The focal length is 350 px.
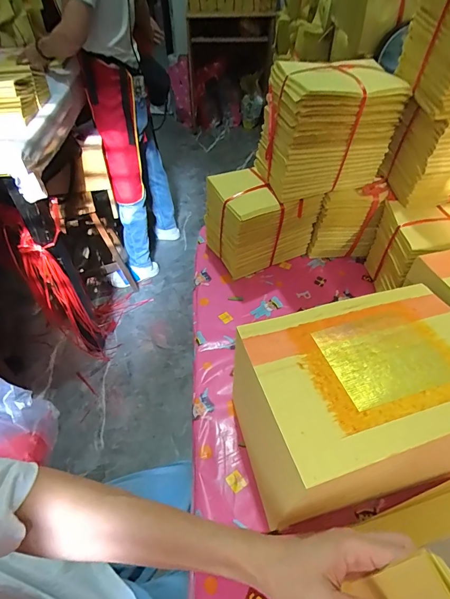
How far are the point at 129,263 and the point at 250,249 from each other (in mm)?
1143

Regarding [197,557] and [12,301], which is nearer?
[197,557]

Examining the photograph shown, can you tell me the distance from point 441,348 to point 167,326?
125.2 centimetres

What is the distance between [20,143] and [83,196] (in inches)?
16.10

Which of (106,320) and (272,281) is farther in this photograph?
(106,320)

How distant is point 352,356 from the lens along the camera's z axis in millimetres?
342

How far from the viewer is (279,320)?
373mm

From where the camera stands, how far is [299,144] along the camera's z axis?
49.1 centimetres

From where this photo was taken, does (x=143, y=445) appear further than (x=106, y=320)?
No

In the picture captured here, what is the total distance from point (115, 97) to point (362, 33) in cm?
82.8

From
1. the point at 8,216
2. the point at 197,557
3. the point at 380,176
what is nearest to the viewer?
the point at 197,557

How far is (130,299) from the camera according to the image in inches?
63.62

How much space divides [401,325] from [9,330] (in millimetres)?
1615

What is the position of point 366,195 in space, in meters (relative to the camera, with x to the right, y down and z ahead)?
(0.230, -0.168, 0.572)

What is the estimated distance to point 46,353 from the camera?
4.821 feet

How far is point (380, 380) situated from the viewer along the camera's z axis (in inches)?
12.70

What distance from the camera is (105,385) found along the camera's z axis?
1.331 meters

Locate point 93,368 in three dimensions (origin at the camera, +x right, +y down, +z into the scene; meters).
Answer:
(-0.520, 0.274, 1.391)

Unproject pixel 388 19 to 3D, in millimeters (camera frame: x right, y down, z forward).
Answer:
(471, -805, 1013)

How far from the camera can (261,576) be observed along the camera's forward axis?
269 millimetres

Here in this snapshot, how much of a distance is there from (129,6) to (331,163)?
3.326 ft

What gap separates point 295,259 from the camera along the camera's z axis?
67.0 cm

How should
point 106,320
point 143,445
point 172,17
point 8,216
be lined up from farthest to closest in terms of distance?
1. point 172,17
2. point 106,320
3. point 8,216
4. point 143,445
